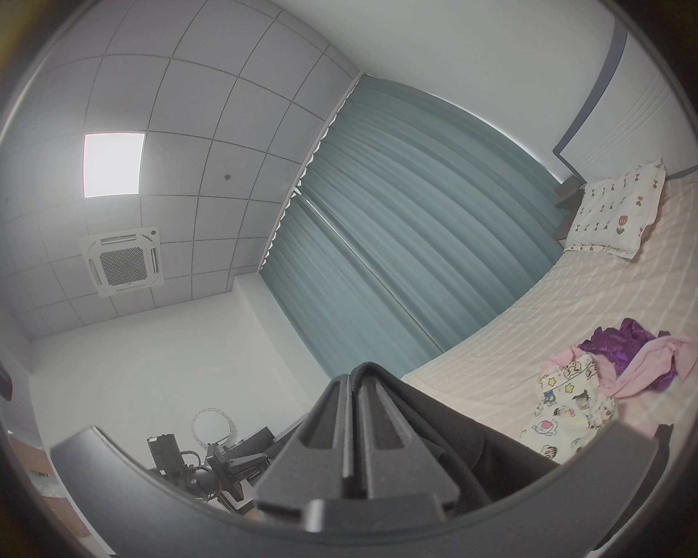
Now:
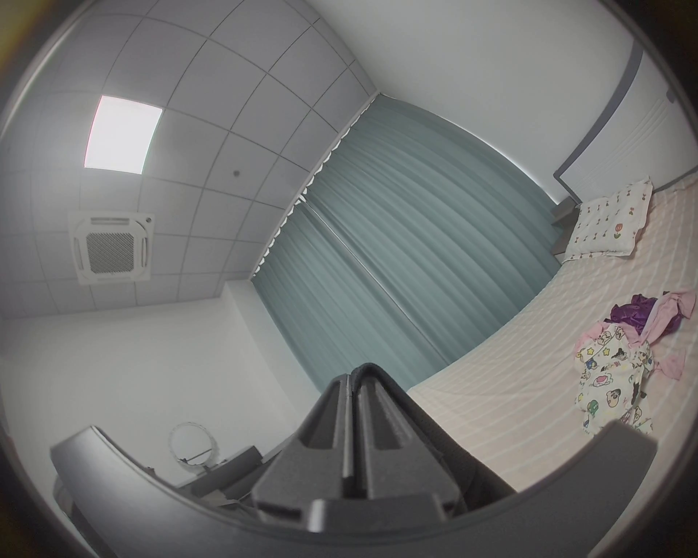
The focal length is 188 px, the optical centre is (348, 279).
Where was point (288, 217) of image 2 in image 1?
[286, 210]
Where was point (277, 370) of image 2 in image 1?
[286, 356]
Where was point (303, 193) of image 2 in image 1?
[298, 185]
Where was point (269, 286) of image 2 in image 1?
[276, 277]
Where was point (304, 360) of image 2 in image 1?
[311, 346]
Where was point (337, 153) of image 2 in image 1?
[326, 142]
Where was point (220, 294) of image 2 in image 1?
[231, 288]
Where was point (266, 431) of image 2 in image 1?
[278, 412]
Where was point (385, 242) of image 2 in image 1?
[377, 231]
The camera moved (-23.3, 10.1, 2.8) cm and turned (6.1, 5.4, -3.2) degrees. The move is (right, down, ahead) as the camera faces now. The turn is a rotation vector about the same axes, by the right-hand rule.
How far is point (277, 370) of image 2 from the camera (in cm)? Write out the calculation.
Same point in image 1: (286, 356)
Lens distortion: too large to triangulate
Estimated depth ≈ 222.3 cm
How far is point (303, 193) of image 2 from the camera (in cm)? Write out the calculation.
Same point in image 1: (298, 185)
Lens distortion: too large to triangulate
Estimated depth ≈ 234.7 cm
